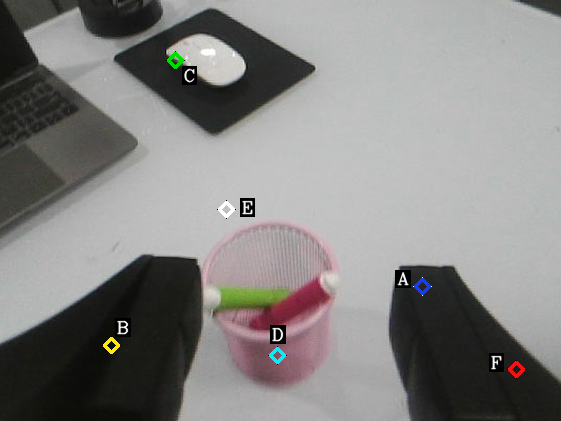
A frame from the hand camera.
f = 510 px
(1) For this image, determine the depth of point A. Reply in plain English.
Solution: Around 0.104m.
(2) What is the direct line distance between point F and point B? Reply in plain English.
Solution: Roughly 0.065m.
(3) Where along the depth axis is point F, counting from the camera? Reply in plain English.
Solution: Somewhere near 0.080m.
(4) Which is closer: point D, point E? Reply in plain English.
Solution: It's point D.
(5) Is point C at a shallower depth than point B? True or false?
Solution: false
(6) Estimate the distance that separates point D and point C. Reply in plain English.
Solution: 0.408m
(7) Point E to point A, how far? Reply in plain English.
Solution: That's roughly 0.403m.
